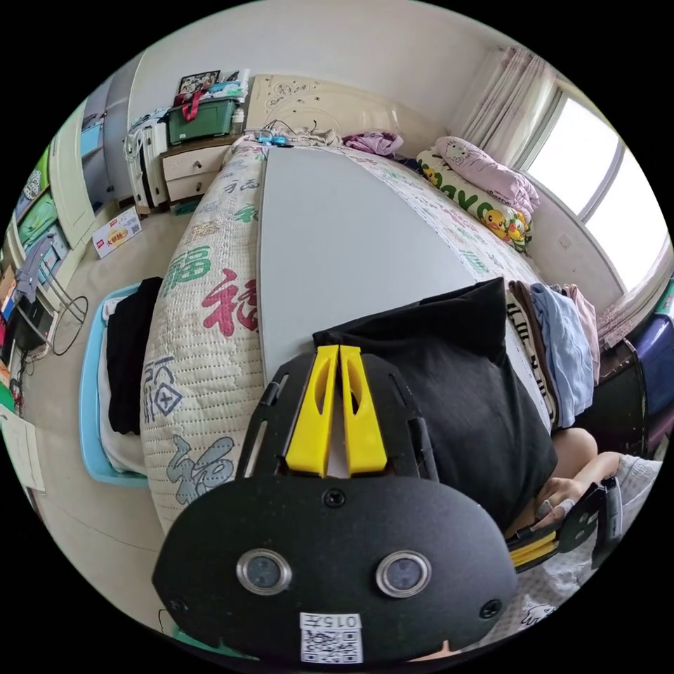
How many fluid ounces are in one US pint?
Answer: There are 16 US fluid ounces in one US pint.
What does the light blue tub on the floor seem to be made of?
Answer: The light blue tub seems to be made of plastic.
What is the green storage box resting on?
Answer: The green storage box is on top of the small cabinet with drawers beside the bed.
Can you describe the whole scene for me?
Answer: This is a fisheye view of a bedroom, with a gripper with yellow jaws in the foreground. A bed with a patterned quilt fills the middle, holding a flat board and some clothes and bedding. There is a bright window with curtains on the right, and storage furniture and a suitcase on the left.
Taking 20 cm as the threshold, is the grey board located at 337,231 beyond it from the camera?
Answer: yes
Could you estimate how far point 194,202 is from the camera in cm?
Answer: 105.1 cm
